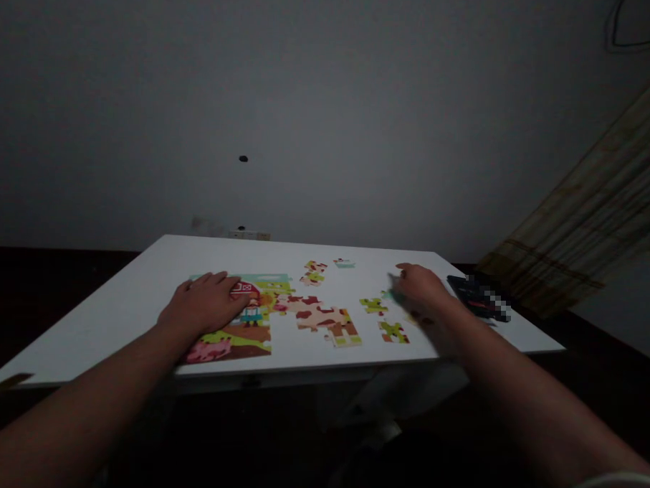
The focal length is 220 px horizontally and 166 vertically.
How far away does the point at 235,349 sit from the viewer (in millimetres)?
340

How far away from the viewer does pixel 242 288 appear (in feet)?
1.525

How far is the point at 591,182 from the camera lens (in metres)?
1.428

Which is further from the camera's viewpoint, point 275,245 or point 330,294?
point 275,245

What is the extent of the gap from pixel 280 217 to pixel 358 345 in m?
1.205

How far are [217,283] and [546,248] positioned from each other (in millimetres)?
2231

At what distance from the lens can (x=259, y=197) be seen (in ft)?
4.397

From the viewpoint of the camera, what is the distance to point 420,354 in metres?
0.395

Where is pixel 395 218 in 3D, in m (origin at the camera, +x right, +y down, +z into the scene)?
(0.578, -0.273, 1.810)

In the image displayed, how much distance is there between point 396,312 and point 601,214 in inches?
76.40

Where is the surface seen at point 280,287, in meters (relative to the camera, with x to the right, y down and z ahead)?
(-0.098, 0.125, 0.486)

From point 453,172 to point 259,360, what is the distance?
1.814 meters

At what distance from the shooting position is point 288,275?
0.532 meters

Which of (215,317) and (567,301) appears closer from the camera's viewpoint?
(215,317)

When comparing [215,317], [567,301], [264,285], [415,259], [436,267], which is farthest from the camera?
[567,301]

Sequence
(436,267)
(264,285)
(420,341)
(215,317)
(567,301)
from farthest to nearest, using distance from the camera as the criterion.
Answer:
(567,301)
(436,267)
(264,285)
(420,341)
(215,317)

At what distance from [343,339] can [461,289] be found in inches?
13.65

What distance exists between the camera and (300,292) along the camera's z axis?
1.588 feet

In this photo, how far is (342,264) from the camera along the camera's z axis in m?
0.622

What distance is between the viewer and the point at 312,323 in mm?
410

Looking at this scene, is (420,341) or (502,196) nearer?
(420,341)

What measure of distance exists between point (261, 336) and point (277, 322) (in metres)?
0.042

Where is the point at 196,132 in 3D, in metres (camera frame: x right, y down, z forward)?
(-0.643, -0.729, 1.056)
